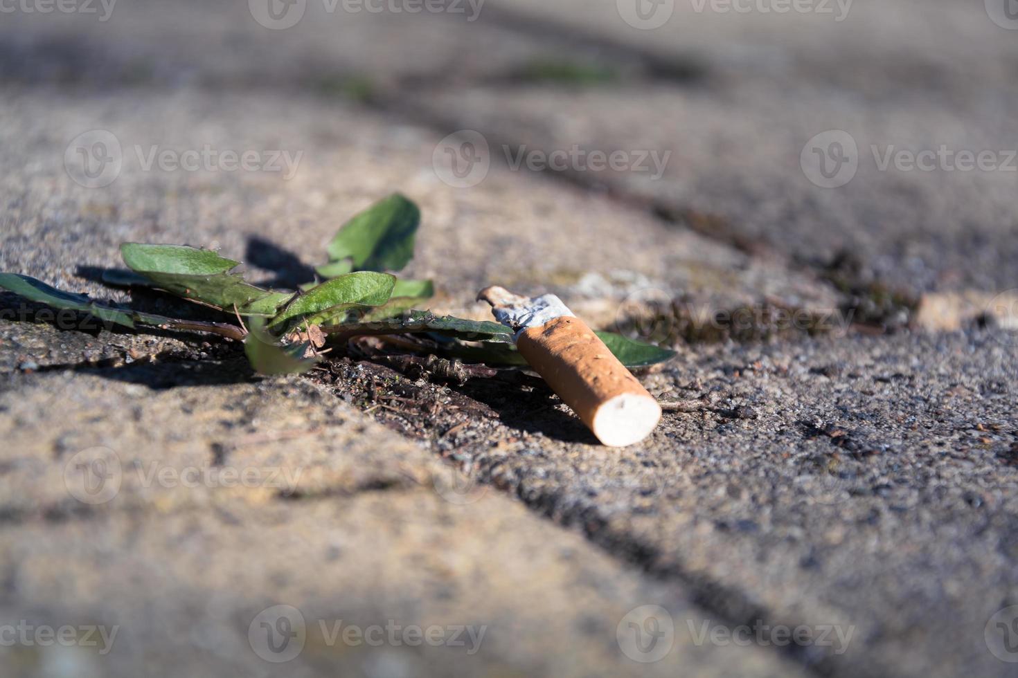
Between the cigarette butt at (577, 366) and the green leaf at (201, 277), how far is it? Use centimeters. No need to be exact. Spell it out. -> five centimetres
